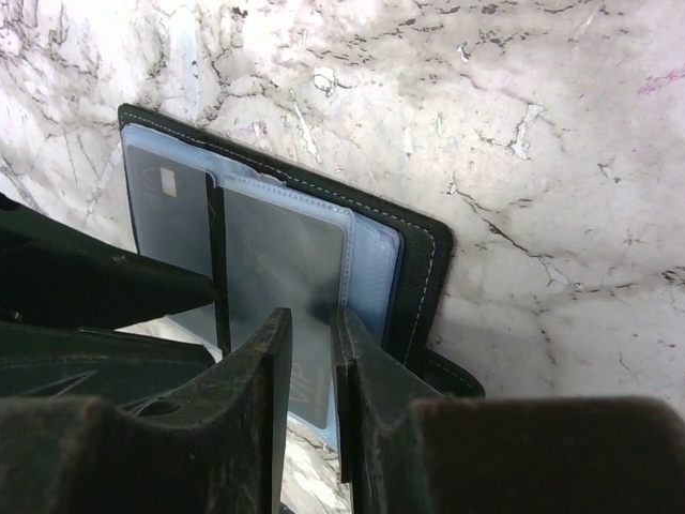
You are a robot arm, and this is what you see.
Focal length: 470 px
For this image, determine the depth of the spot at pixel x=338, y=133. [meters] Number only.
0.135
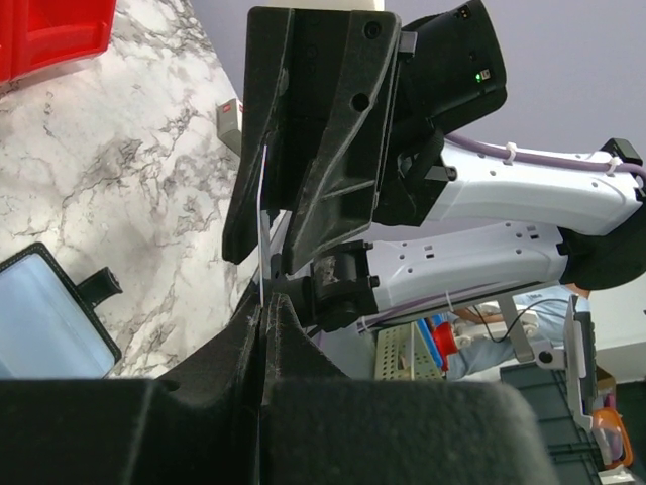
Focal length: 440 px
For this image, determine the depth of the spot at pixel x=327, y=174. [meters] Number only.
0.184
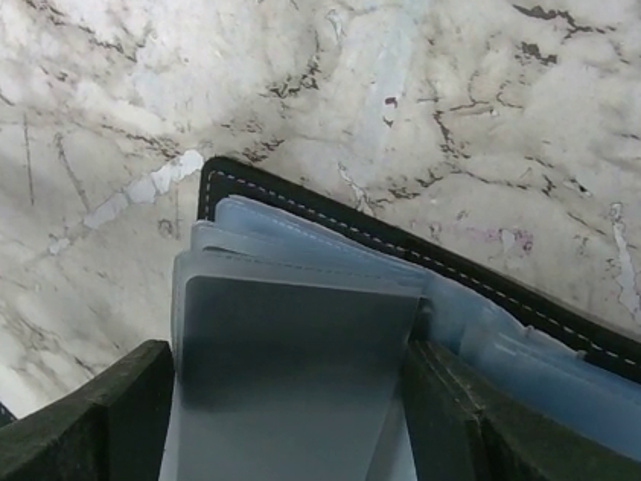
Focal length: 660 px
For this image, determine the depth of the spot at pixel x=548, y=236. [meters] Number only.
0.127
